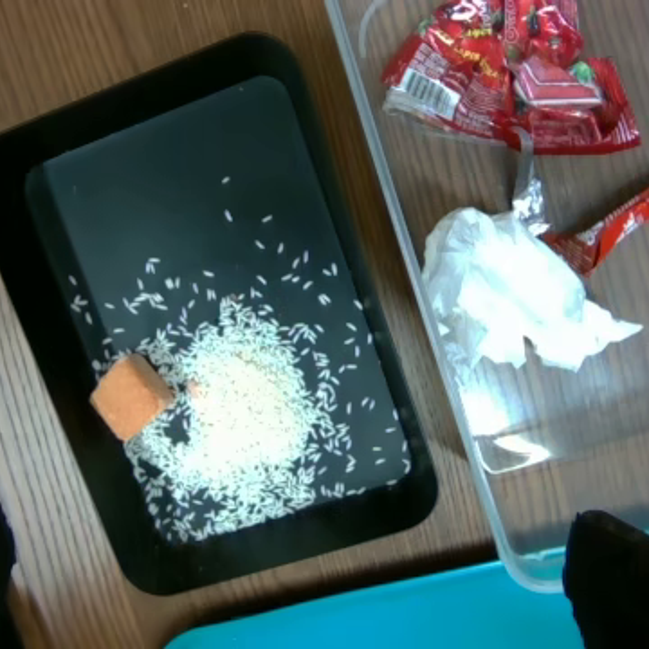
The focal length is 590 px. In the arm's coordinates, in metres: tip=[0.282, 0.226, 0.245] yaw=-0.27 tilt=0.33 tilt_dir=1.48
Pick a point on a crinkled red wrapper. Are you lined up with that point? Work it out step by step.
Crinkled red wrapper: at (455, 65)
Where the gripper would land: (314, 329)
Gap right in the picture ≈ 0.071 m
Gap up in the picture ≈ 0.141 m
Picture right, in the arm's axes = (cos(yaw), sin(yaw)) = (cos(-0.27), sin(-0.27)) = (0.964, -0.267)
Picture up, in the arm's axes = (-sin(yaw), cos(yaw)) = (0.267, 0.964)
Move = gap right · picture right + gap up · picture up = 0.071 · (0.964, -0.267) + 0.141 · (0.267, 0.964) = (0.106, 0.117) m
Goal = tip + move = (0.282, 0.226) + (0.106, 0.117) = (0.388, 0.343) m
Length of the move = √(0.106² + 0.117²) = 0.158 m
Lined up (within 0.02 m)? 0.158 ≥ 0.02, so no
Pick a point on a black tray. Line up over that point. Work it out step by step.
Black tray: at (101, 195)
Where the gripper would land: (314, 329)
Gap right in the picture ≈ -0.124 m
Gap up in the picture ≈ 0.077 m
Picture right, in the arm's axes = (cos(yaw), sin(yaw)) = (cos(-0.27), sin(-0.27)) = (0.964, -0.267)
Picture up, in the arm's axes = (-sin(yaw), cos(yaw)) = (0.267, 0.964)
Move = gap right · picture right + gap up · picture up = -0.124 · (0.964, -0.267) + 0.077 · (0.267, 0.964) = (-0.099, 0.107) m
Goal = tip + move = (0.282, 0.226) + (-0.099, 0.107) = (0.183, 0.333) m
Length of the move = √((-0.099)² + 0.107²) = 0.146 m
Lined up before moving (within 0.02 m)? 0.146 ≥ 0.02, so no
